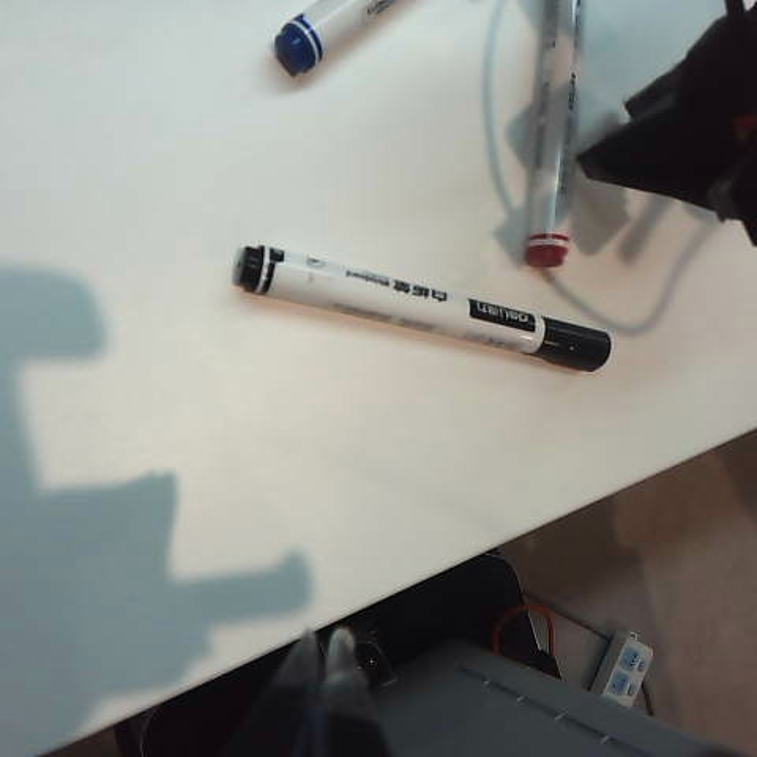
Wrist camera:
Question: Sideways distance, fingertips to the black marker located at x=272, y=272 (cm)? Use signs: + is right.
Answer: -3.1

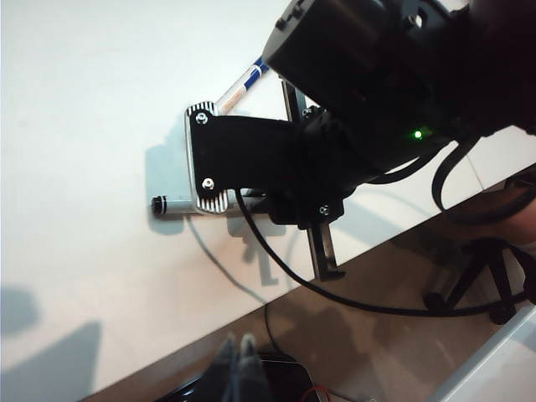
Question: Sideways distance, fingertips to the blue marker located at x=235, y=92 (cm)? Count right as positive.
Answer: -3.5

